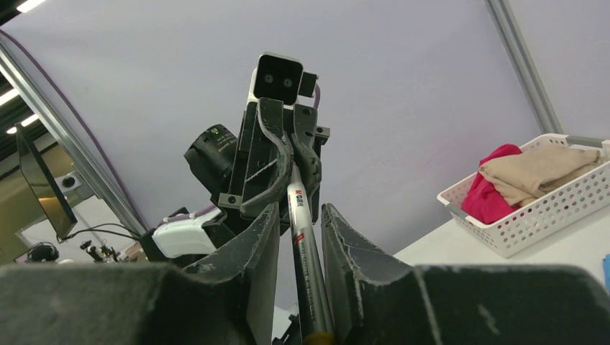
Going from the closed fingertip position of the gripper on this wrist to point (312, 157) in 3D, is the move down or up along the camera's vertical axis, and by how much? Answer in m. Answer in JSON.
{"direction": "up", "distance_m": 0.026}

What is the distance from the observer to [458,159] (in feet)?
2.645

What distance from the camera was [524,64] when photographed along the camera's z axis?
75.4 centimetres

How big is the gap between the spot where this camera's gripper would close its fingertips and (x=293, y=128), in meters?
0.105

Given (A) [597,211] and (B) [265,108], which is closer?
(B) [265,108]

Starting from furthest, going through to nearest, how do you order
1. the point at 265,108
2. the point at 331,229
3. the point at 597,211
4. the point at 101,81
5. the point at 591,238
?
1. the point at 101,81
2. the point at 597,211
3. the point at 591,238
4. the point at 265,108
5. the point at 331,229

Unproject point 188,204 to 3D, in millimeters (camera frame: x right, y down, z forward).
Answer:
(-289, 77, 776)

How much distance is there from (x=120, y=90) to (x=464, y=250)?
847 mm

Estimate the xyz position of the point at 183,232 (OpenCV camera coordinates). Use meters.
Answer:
(-0.176, 0.086, 0.455)

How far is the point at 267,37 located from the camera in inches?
28.29

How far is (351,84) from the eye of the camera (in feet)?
2.463

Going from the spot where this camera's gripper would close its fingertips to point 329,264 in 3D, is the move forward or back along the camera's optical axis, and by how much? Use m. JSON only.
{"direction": "back", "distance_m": 0.044}

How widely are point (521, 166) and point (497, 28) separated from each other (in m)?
0.372

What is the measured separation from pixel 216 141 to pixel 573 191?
1.988ft

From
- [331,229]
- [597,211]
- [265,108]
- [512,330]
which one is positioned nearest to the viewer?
[512,330]

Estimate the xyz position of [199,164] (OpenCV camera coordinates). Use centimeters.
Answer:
(-11.2, -0.9, 33.5)

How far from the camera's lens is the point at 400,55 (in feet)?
2.453

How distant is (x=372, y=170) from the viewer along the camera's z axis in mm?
793

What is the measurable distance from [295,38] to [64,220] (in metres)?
0.636

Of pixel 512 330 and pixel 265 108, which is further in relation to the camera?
pixel 265 108

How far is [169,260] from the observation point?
516 mm

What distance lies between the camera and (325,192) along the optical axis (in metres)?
0.794

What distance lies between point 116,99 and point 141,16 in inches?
7.71

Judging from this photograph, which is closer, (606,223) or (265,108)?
(265,108)

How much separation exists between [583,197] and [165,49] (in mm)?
889

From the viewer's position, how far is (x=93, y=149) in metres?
0.740

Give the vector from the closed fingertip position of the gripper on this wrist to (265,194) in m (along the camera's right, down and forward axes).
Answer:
(-0.022, -0.004, 0.044)
